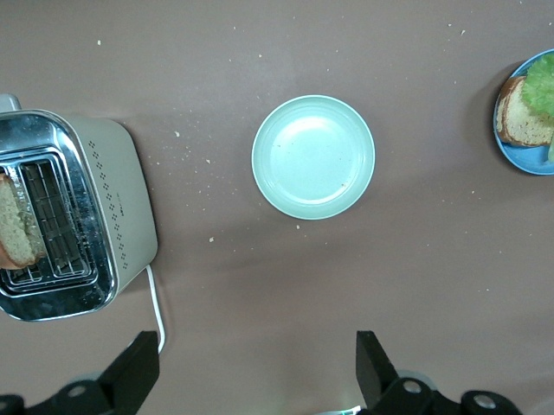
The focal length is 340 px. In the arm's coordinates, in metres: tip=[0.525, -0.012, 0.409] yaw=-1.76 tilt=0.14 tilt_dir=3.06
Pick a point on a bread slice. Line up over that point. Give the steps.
Bread slice: pixel (22, 244)
Where the gripper would land: (269, 193)
Gap right in the picture ≈ -0.280 m
Gap up in the picture ≈ -0.018 m
Picture right, in the arm's axes = (cos(yaw), sin(yaw)) = (cos(-1.76), sin(-1.76)) = (-0.188, -0.982)
Picture up, in the arm's axes = (-sin(yaw), cos(yaw)) = (0.982, -0.188)
Move = gap right * picture right + gap up * picture up = -0.280 * (-0.188, -0.982) + (-0.018) * (0.982, -0.188) = (0.035, 0.278) m
Goal = tip + move = (0.525, -0.012) + (0.035, 0.278) = (0.560, 0.266) m
Length of the move = sqrt(0.035^2 + 0.278^2) = 0.280 m
Already lined up (within 0.02 m)? 0.280 >= 0.02, so no
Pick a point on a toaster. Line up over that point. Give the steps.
Toaster: pixel (74, 169)
Where the gripper would land: (269, 193)
Gap right in the picture ≈ -0.218 m
Gap up in the picture ≈ 0.064 m
Picture right, in the arm's axes = (cos(yaw), sin(yaw)) = (cos(-1.76), sin(-1.76)) = (-0.188, -0.982)
Picture up, in the arm's axes = (-sin(yaw), cos(yaw)) = (0.982, -0.188)
Move = gap right * picture right + gap up * picture up = -0.218 * (-0.188, -0.982) + 0.064 * (0.982, -0.188) = (0.104, 0.202) m
Goal = tip + move = (0.525, -0.012) + (0.104, 0.202) = (0.629, 0.190) m
Length of the move = sqrt(0.104^2 + 0.202^2) = 0.227 m
Already lined up (within 0.02 m)? 0.227 >= 0.02, so no
